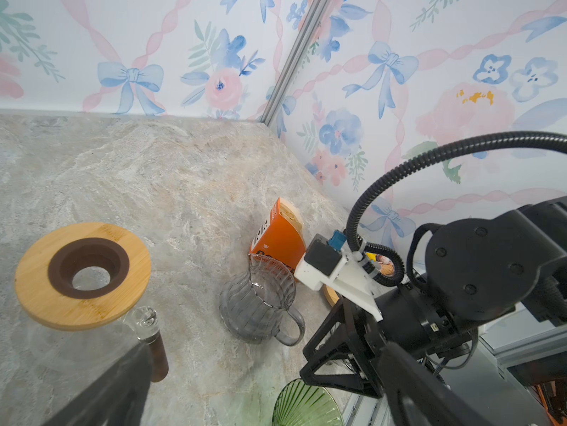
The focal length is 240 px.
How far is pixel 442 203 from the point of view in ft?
2.28

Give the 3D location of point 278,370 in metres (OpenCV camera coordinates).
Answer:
(-0.008, 0.226, 0.361)

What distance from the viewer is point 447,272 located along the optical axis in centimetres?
17.4

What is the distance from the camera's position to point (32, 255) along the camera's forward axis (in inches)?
7.55

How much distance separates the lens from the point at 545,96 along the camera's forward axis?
0.54 m

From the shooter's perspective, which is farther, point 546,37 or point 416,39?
point 416,39

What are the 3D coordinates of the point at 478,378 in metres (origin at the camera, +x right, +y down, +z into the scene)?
(0.460, 0.366, 0.585)

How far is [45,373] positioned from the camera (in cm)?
23.3

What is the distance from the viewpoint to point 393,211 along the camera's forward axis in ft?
2.55

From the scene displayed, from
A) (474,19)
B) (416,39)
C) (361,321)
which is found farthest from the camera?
(416,39)

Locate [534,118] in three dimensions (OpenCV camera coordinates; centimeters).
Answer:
(54.2, -19.2, 55.5)

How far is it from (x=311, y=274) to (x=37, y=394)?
299 millimetres

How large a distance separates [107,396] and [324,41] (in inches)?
36.90

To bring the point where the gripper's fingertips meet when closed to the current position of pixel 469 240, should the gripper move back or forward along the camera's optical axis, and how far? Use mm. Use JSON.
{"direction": "forward", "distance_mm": 82}

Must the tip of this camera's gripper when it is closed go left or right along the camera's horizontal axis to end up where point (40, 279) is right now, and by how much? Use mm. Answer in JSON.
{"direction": "left", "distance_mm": 195}

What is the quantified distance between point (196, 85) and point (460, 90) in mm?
687

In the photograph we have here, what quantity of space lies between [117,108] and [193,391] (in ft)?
1.97

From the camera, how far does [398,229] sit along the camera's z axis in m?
0.78

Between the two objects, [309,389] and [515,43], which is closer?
[309,389]

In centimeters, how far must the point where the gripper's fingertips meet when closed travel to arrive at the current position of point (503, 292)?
15.9

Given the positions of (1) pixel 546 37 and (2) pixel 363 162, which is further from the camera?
(2) pixel 363 162

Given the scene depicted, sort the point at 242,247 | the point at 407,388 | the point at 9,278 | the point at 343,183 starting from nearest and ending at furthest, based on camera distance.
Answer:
the point at 407,388 < the point at 9,278 < the point at 242,247 < the point at 343,183

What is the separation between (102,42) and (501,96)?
86.9 centimetres

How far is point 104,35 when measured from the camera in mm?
457

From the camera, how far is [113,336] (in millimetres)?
282

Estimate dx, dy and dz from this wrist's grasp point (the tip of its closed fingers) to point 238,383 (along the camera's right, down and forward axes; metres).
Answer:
(-0.056, 0.167, 0.229)

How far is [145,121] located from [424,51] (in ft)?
2.40
